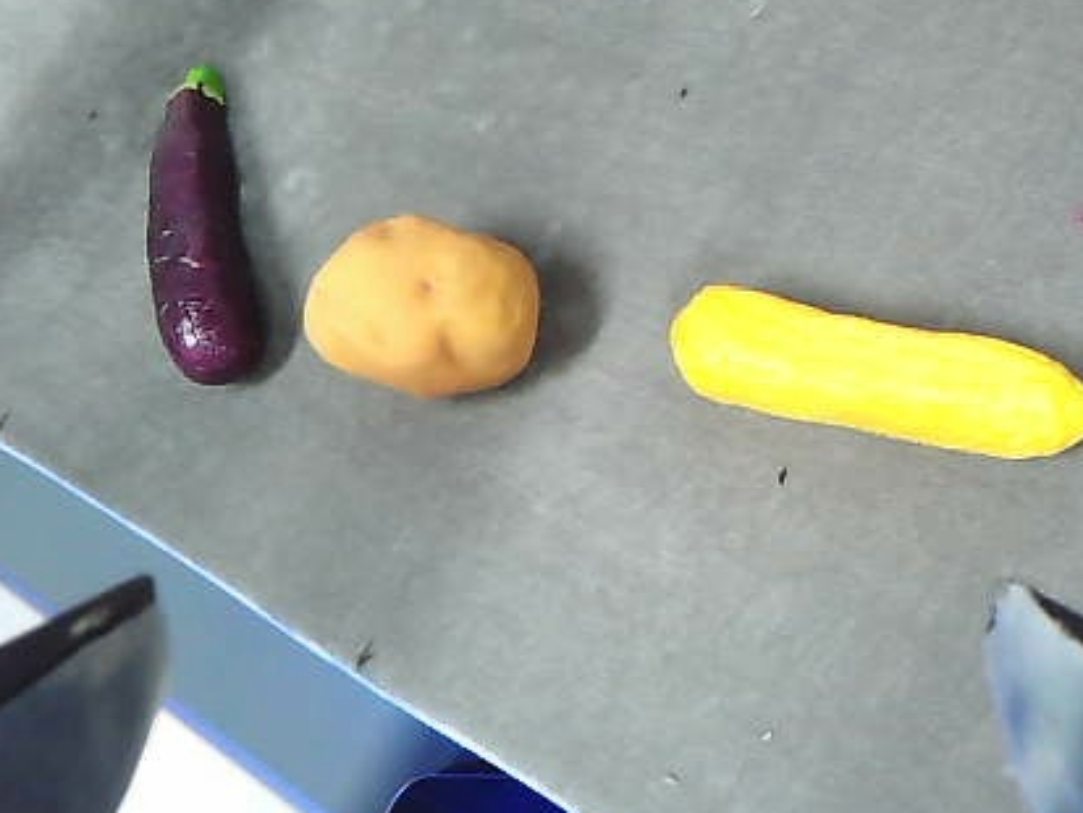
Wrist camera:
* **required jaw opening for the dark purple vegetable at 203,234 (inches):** 1.5
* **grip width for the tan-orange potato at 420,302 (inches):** 2.4
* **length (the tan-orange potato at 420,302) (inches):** 3.3
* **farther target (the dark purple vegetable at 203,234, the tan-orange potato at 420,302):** dark purple vegetable
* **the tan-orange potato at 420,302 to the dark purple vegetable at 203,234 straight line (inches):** 5.0
